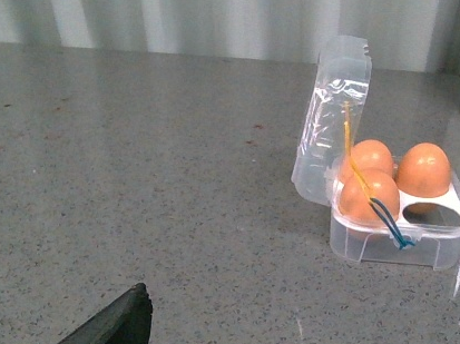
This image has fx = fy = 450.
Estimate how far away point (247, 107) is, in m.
0.565
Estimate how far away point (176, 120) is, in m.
0.517
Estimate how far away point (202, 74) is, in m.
0.683
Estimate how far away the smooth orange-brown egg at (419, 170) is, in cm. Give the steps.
Real size: about 4.0 cm
Edge pixels: (398, 170), (451, 170)
Size in pixels = 451 - 398 = 53 px
Depth = focal length * real size / size in pixels = 450 * 4.0 / 53 = 34.0 cm
